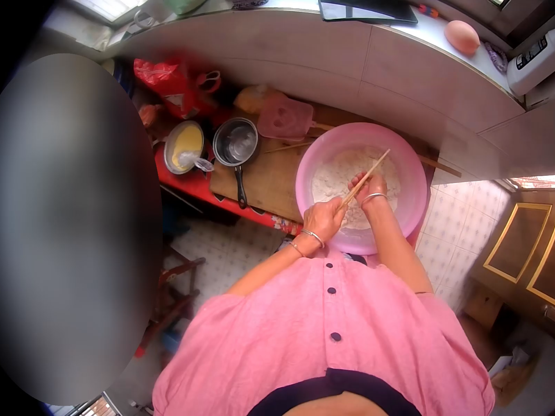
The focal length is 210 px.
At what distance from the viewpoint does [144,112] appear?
674 mm

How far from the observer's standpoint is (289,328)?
22.0cm

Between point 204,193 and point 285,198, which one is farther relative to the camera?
point 204,193

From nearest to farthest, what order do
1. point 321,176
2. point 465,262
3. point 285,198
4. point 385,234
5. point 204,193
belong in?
point 385,234
point 321,176
point 285,198
point 204,193
point 465,262

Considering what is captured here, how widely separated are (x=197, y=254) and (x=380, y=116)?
159.9 centimetres

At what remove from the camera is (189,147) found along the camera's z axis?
0.80 metres

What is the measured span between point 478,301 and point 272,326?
1810 mm

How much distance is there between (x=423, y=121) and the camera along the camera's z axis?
488mm

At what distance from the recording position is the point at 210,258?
1.60m

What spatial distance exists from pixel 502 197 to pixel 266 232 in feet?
6.37

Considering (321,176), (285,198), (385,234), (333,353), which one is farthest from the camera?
(285,198)

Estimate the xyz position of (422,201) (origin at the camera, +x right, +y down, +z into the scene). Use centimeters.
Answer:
(36.9, -2.0, 45.7)

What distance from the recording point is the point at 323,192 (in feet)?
1.96

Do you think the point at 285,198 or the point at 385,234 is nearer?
the point at 385,234

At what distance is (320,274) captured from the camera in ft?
1.08

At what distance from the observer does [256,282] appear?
373mm

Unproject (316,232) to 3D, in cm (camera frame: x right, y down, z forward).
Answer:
(7.7, 4.8, 41.7)

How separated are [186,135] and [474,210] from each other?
6.067 feet

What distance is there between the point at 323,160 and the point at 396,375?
0.54m

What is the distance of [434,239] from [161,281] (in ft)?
6.04

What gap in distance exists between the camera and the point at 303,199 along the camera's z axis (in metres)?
0.53

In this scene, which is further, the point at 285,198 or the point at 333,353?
the point at 285,198

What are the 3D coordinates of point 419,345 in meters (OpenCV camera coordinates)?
(0.147, 0.153, 0.158)
